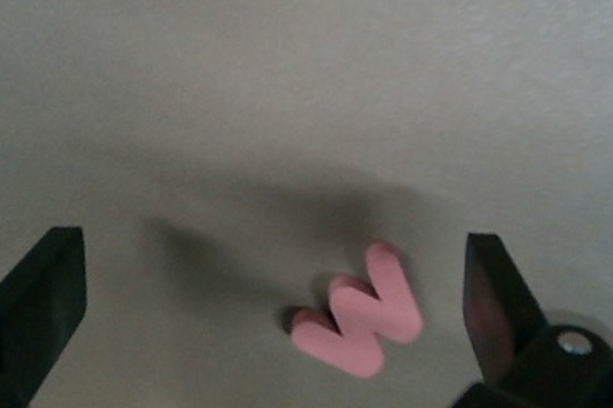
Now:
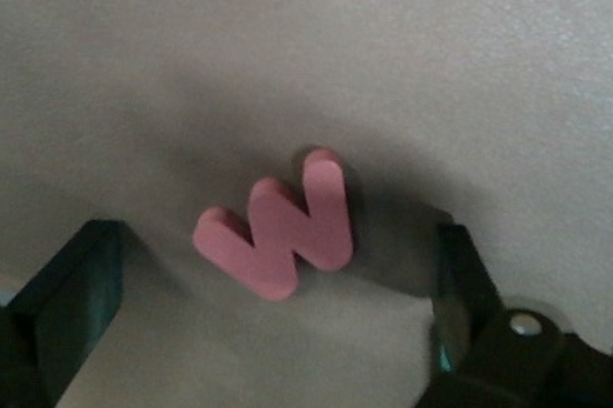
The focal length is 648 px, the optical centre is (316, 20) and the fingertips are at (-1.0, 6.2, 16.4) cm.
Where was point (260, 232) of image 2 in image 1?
[345, 322]
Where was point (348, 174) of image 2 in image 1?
[403, 258]
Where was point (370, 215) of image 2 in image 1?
[428, 287]
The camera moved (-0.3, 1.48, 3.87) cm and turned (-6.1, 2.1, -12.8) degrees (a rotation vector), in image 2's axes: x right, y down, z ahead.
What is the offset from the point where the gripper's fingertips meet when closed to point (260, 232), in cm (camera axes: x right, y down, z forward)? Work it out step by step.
Match in image 1: (345, 322)
Lens distortion: small
Without the rotation = (345, 322) rotated by (6.1, -2.1, 12.8) degrees = (263, 239)
Disparity in y = 239 − 232 = 7 px, too small to triangulate
Depth ≈ 14.3 cm
Right of the camera = (x − centre x) × depth / focal length = (260 − 316) × 14.3 / 648 = -1.2 cm
Down from the camera = (y − centre y) × depth / focal length = (232 − 20) × 14.3 / 648 = 4.7 cm
From the fingertips = (right, down, depth) − fingertips = (-1.2, 4.7, 14.3) − (-1.0, 6.2, 16.4) = (-0.2, -1.5, -2.1) cm
Would closing now pinch that exact spot? maybe
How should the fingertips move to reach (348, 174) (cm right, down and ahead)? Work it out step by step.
Match in image 1: (403, 258)
Lens distortion: small, but there's too little parallax to triangulate reliably
Depth ≈ 14.6 cm
Right of the camera = (x − centre x) × depth / focal length = (348 − 316) × 14.6 / 648 = 0.7 cm
Down from the camera = (y − centre y) × depth / focal length = (174 − 20) × 14.6 / 648 = 3.5 cm
From the fingertips = (right, down, depth) − fingertips = (0.7, 3.5, 14.6) − (-1.0, 6.2, 16.4) = (1.7, -2.7, -1.8) cm
Would closing now pinch that exact spot? no
